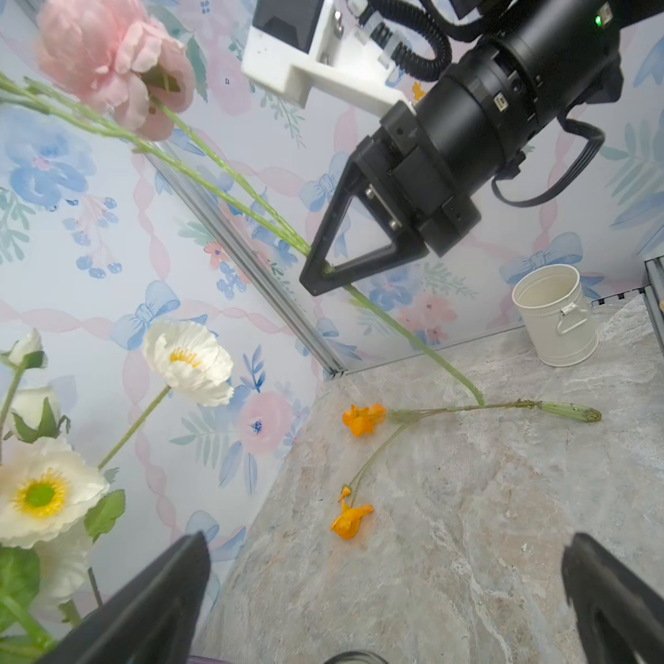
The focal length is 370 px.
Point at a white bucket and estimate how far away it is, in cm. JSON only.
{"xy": [550, 319], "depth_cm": 52.5}
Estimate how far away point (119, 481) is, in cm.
59.5
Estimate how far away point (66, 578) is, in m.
0.22
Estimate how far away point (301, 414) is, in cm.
91.5
